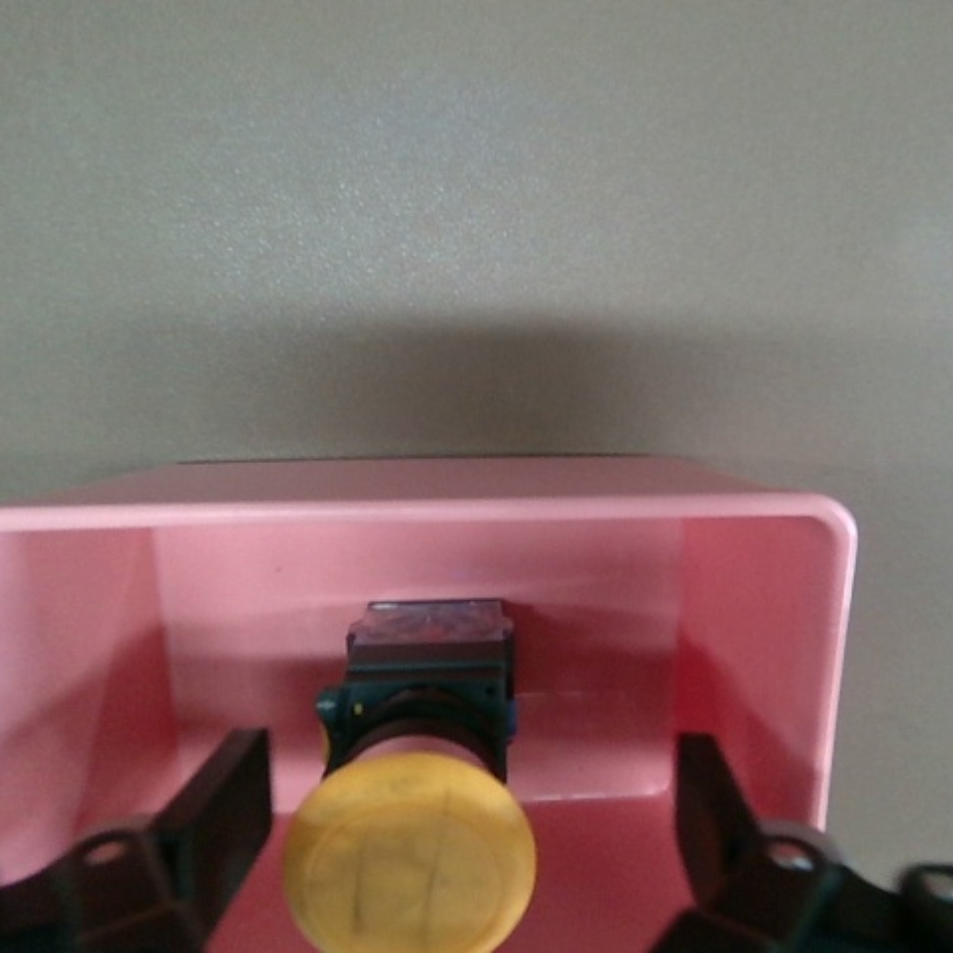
1. Which way along the left-right axis of the frame is the hand from the pink bin located at column 370, row 513?
[A] right
[B] left
[A]
2. The pink bin located at column 370, row 513 won't move. To reach it, does the yellow button located at column 411, row 856 go up or down in the image?
[A] up
[B] down
[A]
